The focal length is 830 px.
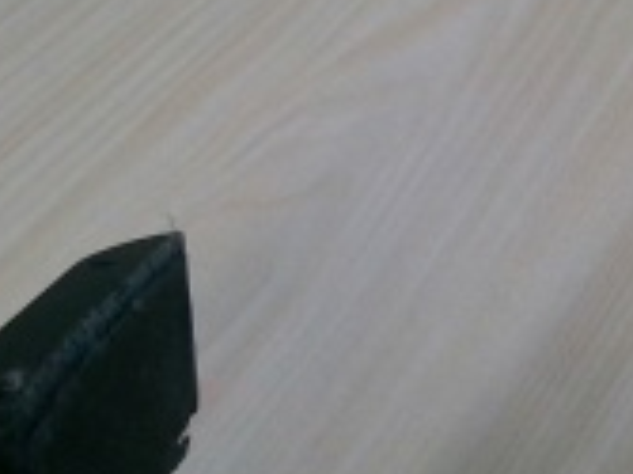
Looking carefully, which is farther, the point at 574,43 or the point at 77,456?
the point at 574,43

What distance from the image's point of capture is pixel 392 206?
215 millimetres

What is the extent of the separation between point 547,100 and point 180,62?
0.351 feet

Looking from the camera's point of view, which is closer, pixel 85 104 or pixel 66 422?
pixel 66 422

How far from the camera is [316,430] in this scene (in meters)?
0.19

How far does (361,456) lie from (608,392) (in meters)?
0.06

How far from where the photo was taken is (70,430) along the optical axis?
7.4cm

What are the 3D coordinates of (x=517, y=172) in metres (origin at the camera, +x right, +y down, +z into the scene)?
(0.054, -0.017, 0.215)

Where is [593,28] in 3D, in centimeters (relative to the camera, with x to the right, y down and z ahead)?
(8.2, -6.2, 23.5)

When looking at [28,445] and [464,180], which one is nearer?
[28,445]

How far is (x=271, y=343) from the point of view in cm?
20.2

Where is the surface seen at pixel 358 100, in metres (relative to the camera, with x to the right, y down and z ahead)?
(0.013, -0.039, 0.233)

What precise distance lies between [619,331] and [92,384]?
0.15 meters

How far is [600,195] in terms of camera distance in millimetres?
208

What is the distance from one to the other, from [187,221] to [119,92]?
0.05m

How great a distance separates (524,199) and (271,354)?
0.249 ft

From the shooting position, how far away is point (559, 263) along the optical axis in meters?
0.20

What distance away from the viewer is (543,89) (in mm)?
227

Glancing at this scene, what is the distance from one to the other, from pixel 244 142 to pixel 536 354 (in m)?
0.10

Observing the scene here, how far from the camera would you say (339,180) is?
0.22m

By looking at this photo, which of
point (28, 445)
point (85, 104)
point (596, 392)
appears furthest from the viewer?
point (85, 104)

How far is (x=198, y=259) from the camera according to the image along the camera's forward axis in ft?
0.71

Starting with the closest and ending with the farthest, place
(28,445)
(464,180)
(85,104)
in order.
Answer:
(28,445)
(464,180)
(85,104)
